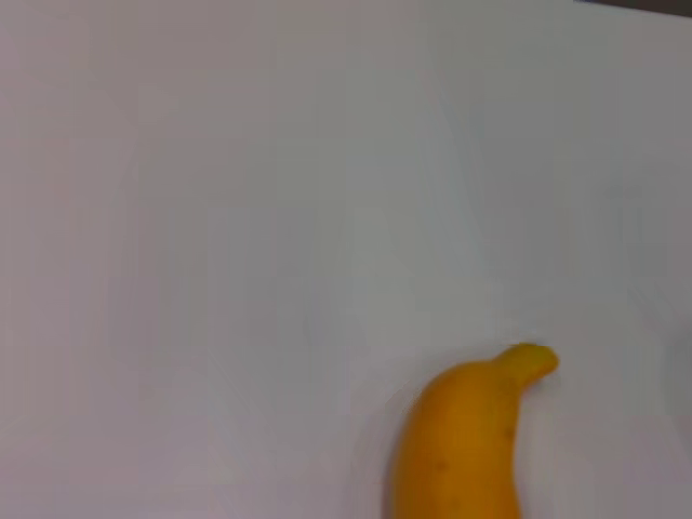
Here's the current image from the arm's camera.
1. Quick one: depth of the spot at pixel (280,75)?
around 37.0cm
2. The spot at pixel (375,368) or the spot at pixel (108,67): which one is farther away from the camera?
the spot at pixel (108,67)
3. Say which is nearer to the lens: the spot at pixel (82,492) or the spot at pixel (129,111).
the spot at pixel (82,492)
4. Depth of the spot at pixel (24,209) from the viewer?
around 29.8cm
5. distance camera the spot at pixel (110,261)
around 29.1cm
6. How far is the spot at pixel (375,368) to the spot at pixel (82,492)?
around 12.3cm
